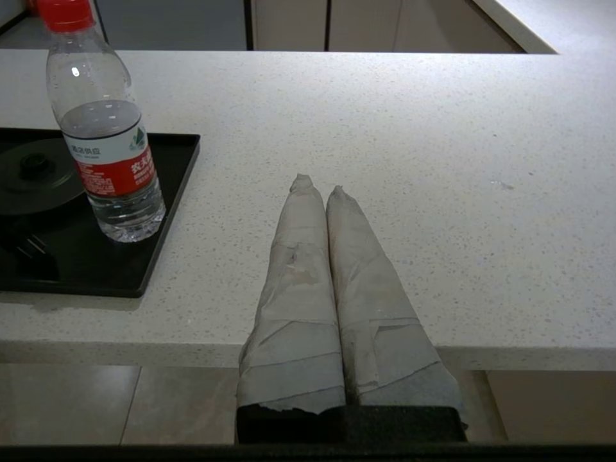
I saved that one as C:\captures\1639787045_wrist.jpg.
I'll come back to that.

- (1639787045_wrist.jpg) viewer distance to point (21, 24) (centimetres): 333.2
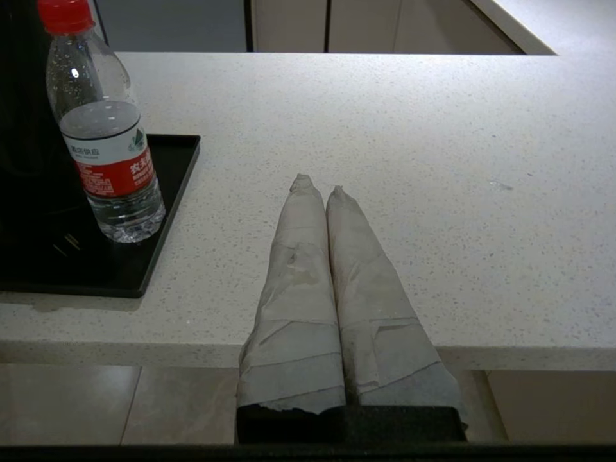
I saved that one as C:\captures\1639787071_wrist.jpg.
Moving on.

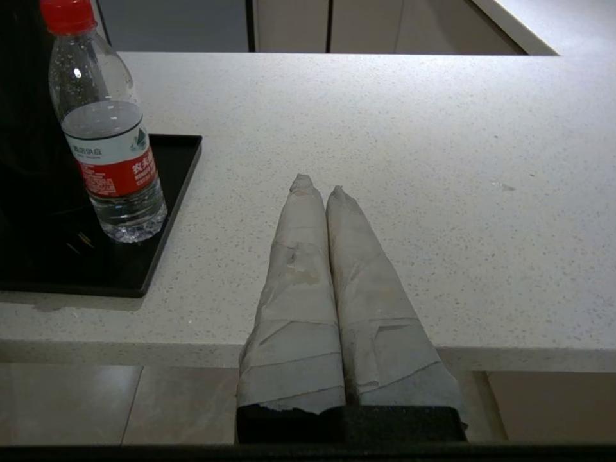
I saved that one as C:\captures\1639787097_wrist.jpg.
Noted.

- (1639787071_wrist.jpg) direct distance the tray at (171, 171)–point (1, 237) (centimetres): 18.5
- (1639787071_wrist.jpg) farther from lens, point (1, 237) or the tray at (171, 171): tray at (171, 171)
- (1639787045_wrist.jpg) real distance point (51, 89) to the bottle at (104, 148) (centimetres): 5.4
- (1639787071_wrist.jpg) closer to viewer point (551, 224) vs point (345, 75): point (551, 224)
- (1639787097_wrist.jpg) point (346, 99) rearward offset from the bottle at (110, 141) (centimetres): 31.2
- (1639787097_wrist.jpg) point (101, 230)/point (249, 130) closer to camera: point (101, 230)
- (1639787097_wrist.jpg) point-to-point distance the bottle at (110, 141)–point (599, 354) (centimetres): 42.8
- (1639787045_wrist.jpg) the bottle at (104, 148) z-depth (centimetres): 32.0
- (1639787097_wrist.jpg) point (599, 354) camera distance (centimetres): 34.1
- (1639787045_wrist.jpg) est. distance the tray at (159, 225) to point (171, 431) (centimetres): 83.3
